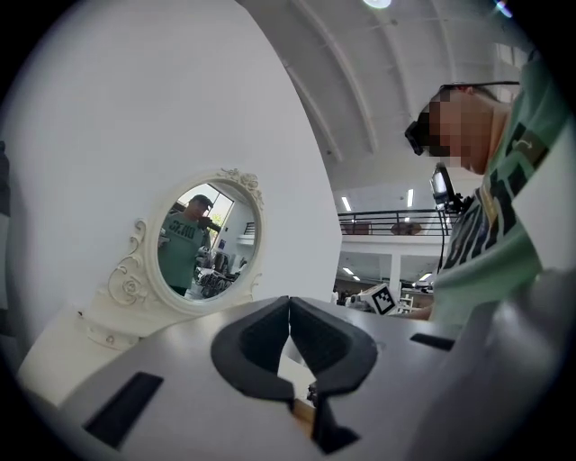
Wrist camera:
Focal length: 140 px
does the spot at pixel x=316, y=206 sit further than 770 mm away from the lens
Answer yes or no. yes
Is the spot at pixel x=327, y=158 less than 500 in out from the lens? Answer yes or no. yes
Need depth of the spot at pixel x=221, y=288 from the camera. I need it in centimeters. approx. 61 cm
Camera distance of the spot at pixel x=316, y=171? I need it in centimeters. approx. 137 cm
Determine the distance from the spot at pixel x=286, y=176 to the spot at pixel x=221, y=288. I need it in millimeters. approx. 821 mm
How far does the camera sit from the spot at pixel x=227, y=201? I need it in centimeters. approx. 63 cm
